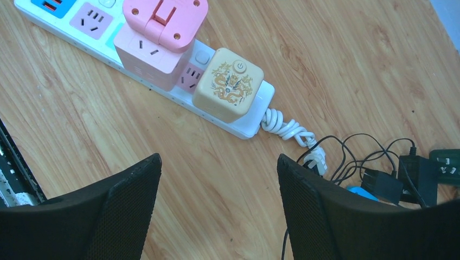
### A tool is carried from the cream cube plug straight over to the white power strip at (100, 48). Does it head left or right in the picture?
Left

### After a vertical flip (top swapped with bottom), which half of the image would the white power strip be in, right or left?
Left

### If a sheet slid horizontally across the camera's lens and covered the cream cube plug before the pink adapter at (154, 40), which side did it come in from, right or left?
Right

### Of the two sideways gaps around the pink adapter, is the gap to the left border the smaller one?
Yes

